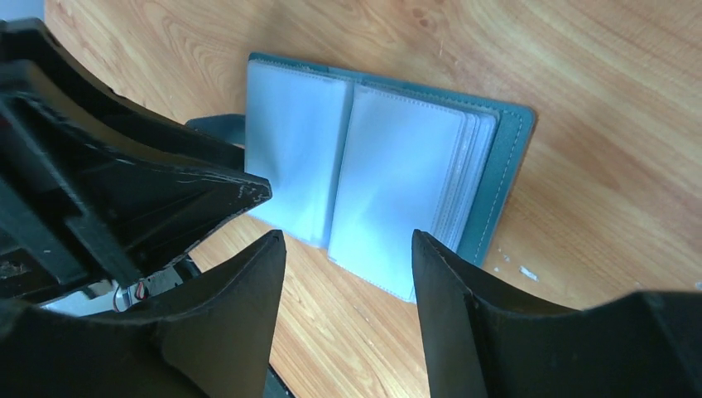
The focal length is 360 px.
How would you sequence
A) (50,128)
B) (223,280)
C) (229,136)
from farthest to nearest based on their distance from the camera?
(229,136) > (50,128) > (223,280)

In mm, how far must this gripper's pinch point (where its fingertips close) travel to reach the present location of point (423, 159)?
52

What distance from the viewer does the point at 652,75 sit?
0.382 ft

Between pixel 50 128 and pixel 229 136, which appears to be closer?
pixel 50 128

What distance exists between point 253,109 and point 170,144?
4.9 centimetres

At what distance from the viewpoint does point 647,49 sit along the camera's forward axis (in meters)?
0.116

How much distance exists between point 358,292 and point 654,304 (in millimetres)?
189

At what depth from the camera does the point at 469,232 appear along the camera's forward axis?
162 mm

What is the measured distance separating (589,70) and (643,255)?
70 millimetres

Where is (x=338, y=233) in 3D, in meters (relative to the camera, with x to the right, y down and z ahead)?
(-0.005, 0.020, 0.193)

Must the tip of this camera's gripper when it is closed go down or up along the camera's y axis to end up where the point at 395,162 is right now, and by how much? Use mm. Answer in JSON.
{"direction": "up", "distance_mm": 34}

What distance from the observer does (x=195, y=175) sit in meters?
0.167

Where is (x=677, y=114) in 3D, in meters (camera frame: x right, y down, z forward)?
(0.108, -0.027, 0.115)

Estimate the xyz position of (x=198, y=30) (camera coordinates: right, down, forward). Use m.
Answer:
(-0.105, -0.117, 0.247)

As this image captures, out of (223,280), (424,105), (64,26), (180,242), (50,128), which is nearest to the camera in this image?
(223,280)

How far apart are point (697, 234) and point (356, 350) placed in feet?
0.584

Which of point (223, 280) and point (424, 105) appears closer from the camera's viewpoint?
point (223, 280)

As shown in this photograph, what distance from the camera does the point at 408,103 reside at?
0.505ft

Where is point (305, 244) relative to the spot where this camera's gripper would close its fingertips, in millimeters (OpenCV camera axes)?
(-21, 13, 83)

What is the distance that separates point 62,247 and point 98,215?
19 millimetres

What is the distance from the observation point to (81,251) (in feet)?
0.488

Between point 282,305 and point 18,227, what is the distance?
6.57 inches

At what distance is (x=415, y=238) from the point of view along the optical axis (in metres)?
0.137

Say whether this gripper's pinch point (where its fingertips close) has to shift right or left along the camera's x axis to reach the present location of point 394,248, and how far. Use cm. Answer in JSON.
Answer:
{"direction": "right", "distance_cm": 2.9}

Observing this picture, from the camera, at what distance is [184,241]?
182 mm

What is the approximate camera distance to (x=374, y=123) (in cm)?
16.4
